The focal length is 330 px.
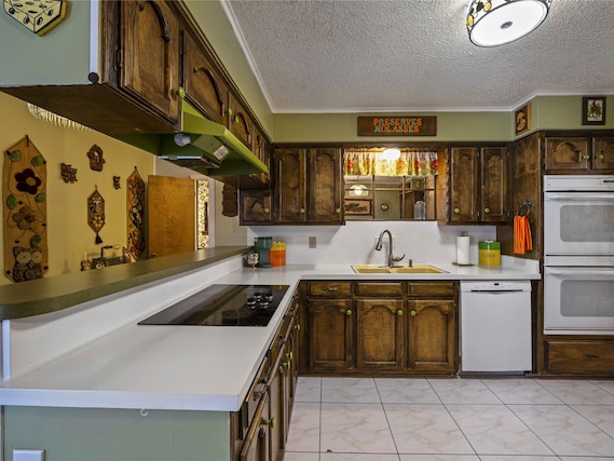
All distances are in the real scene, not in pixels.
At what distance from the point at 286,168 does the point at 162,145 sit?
5.91ft

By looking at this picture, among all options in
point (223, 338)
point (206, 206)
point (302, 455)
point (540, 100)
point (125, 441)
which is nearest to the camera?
point (125, 441)

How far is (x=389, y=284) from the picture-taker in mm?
2922

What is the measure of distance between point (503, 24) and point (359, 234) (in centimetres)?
220

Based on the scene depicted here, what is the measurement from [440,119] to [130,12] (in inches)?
115

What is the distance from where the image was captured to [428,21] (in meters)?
1.87

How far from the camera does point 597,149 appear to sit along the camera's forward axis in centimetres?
280

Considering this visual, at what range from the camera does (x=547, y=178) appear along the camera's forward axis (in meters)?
2.81

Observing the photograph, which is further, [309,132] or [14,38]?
[309,132]

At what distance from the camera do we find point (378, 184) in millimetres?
3517

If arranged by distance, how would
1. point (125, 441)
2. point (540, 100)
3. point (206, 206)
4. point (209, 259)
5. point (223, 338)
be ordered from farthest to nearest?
1. point (206, 206)
2. point (540, 100)
3. point (209, 259)
4. point (223, 338)
5. point (125, 441)

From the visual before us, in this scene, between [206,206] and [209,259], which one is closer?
[209,259]

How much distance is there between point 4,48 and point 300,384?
8.83ft

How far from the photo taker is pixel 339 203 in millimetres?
3273

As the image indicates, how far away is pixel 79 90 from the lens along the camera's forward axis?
968 mm

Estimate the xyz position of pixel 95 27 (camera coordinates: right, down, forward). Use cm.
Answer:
(-56, -54, 91)

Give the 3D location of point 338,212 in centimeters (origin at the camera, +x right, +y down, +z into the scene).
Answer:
(31, -18, 327)

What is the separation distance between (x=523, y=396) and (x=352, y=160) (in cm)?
248

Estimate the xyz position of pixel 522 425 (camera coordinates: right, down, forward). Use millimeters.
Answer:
(1430, 1292, 2168)

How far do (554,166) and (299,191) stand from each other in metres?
2.26

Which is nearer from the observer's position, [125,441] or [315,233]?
[125,441]

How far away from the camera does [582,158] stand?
2.81 meters

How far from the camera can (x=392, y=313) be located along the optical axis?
2921 millimetres
